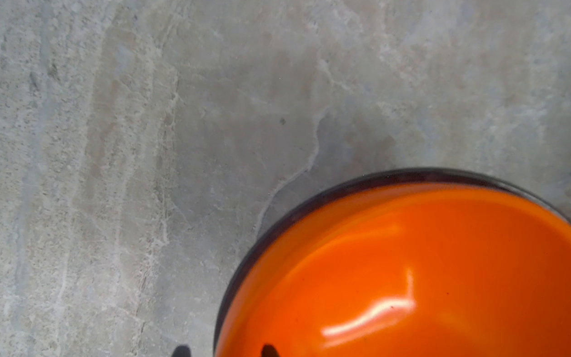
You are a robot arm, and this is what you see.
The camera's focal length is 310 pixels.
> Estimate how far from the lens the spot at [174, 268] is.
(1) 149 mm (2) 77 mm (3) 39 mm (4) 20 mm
1
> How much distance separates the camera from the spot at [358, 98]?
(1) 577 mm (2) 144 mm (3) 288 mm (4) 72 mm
2
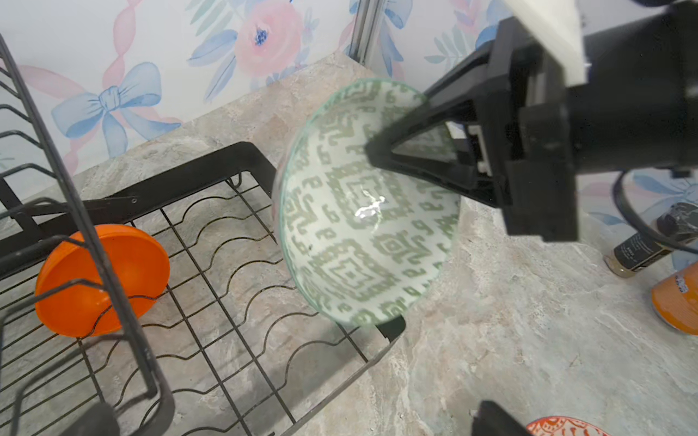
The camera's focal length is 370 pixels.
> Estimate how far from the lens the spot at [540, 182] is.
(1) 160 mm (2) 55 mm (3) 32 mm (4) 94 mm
1
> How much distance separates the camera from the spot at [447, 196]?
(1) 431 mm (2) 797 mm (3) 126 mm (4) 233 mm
4
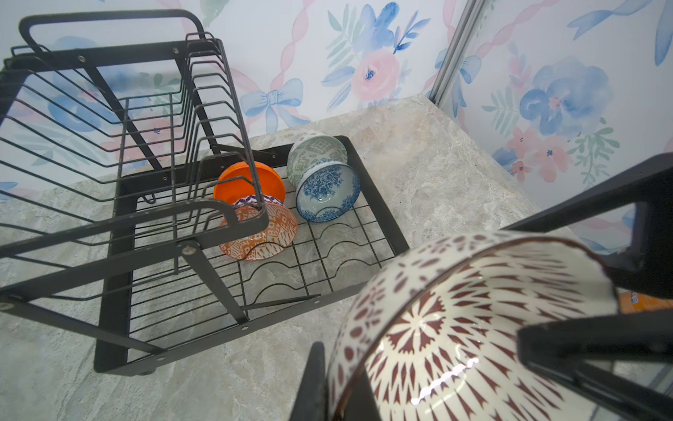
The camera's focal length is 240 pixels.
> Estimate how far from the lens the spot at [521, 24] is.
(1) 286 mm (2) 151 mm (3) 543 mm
3
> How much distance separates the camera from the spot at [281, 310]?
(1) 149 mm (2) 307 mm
2
